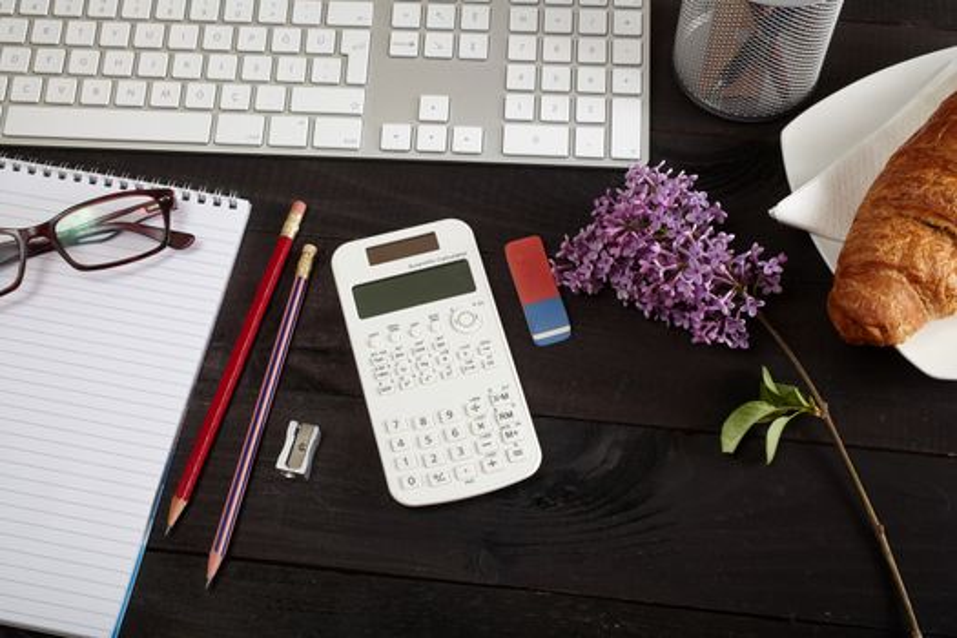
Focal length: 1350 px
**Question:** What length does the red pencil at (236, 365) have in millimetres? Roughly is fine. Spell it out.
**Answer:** one hundred eighty millimetres

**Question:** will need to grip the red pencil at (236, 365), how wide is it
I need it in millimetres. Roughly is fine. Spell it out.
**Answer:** eight millimetres

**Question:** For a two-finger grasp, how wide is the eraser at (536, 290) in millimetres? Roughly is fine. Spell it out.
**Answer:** twenty millimetres

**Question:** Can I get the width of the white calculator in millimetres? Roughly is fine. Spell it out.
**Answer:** seventy-five millimetres

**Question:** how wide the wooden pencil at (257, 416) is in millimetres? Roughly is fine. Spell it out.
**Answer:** six millimetres

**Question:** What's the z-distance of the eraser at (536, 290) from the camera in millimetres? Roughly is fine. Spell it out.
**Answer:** six hundred ninety-four millimetres

